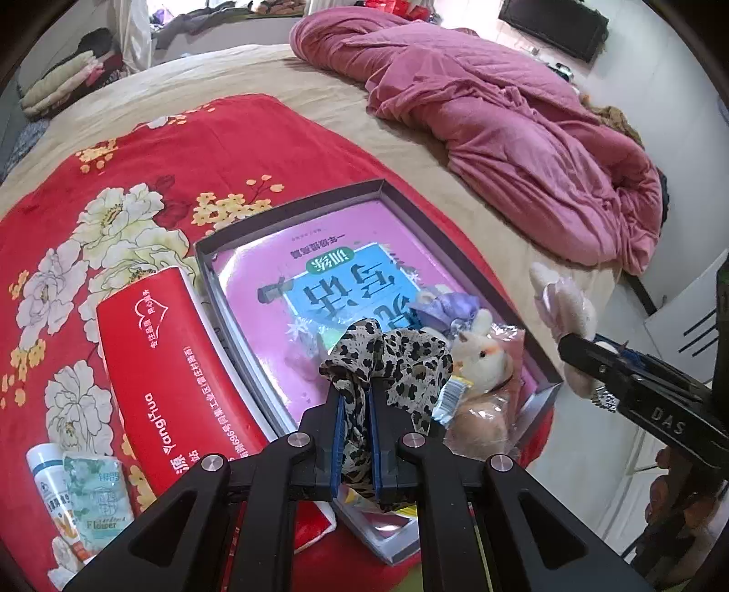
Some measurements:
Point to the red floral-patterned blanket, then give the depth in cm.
[182, 150], 32.5 centimeters
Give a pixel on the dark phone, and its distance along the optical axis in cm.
No dark phone in view, so I can't say.
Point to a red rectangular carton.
[160, 355]
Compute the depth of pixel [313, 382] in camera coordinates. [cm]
21.0 centimeters
